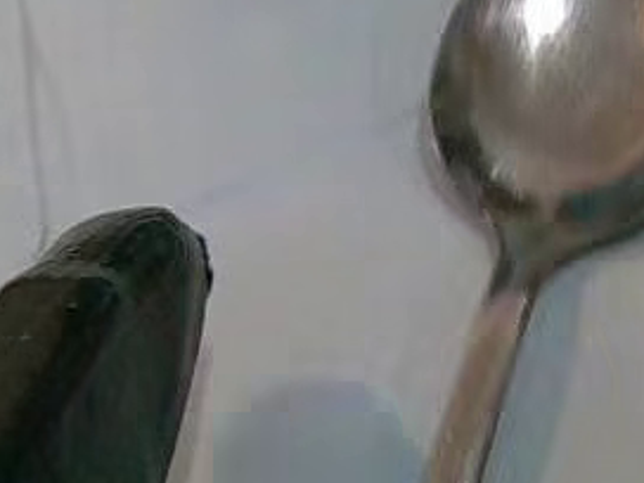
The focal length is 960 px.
Q: hey which is further back, pixel <349, 164> or pixel <60, 420>
a. pixel <349, 164> b. pixel <60, 420>
A: a
Q: what is distance of pixel <280, 353> to the camera
a. 189 mm b. 118 mm
A: b
Q: Is distance camera to pixel <396, 138> smaller than 70 mm?
a. No b. Yes
A: a
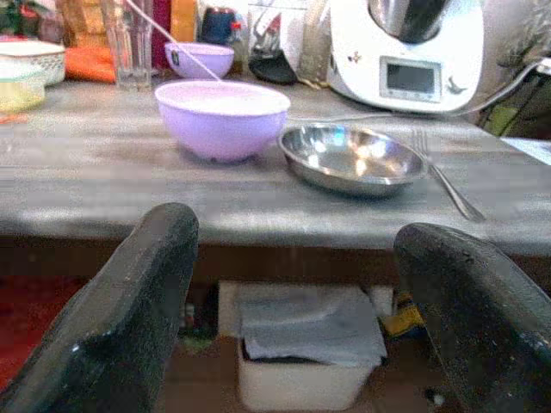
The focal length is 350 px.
Q: hey which is further back, pixel <451, 360> or pixel <63, 233>
a. pixel <451, 360> b. pixel <63, 233>
A: b
Q: what is distance of pixel <11, 73> to the camera
a. 417 mm b. 674 mm
A: a
Q: Is distance camera to pixel <306, 137> smaller than 900 mm?
a. No b. Yes
A: b
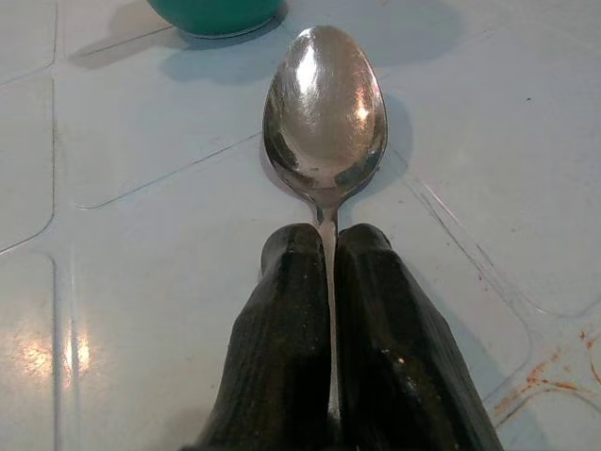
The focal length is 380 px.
Q: hey which is further back, pixel <531, 275> or pixel <593, 130>
a. pixel <531, 275> b. pixel <593, 130>
A: b
Q: what is distance of pixel <478, 161> to the camera
a. 502 mm b. 125 mm c. 316 mm d. 198 mm
A: b
Q: Is distance camera to pixel <274, 15> smaller than 100 mm?
a. No b. Yes
A: a
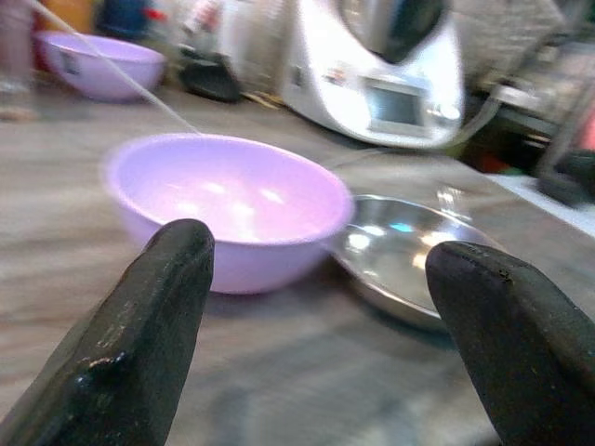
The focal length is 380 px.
Q: hey which is further back, pixel <298, 400> or pixel <53, 197>
a. pixel <298, 400> b. pixel <53, 197>
A: b
Q: what is distance of pixel <401, 43> to the camera
a. 565 mm b. 266 mm
A: a
Q: Is distance camera to pixel <382, 220> smaller than 140 mm?
a. No b. Yes
A: a
